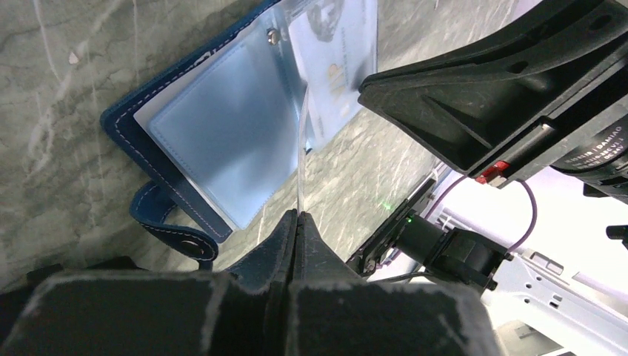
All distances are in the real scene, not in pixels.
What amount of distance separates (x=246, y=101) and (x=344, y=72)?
6.5 centimetres

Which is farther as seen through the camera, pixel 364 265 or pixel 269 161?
pixel 364 265

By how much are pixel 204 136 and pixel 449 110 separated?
5.24 inches

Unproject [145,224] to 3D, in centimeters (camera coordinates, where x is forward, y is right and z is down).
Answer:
(12.5, -6.6, 1.7)

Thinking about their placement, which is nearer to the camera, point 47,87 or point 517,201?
point 47,87

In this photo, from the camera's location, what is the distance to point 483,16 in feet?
1.154

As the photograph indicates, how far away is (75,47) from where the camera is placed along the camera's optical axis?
9.7 centimetres

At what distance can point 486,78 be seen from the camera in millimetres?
161

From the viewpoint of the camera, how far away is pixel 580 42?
13.8 centimetres

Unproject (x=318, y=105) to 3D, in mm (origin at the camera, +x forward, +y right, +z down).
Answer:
(178, 3, -41)

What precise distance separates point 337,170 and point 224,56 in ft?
0.528

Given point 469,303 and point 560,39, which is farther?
point 560,39

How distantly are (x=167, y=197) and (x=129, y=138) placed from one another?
39 millimetres

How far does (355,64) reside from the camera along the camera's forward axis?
0.602 ft

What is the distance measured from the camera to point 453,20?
0.297 metres

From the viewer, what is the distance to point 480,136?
0.178 metres

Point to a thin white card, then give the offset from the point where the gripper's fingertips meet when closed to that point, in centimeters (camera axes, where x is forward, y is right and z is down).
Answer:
[300,147], offset (4.0, -0.2, -3.6)

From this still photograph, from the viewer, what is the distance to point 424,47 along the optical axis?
0.912ft
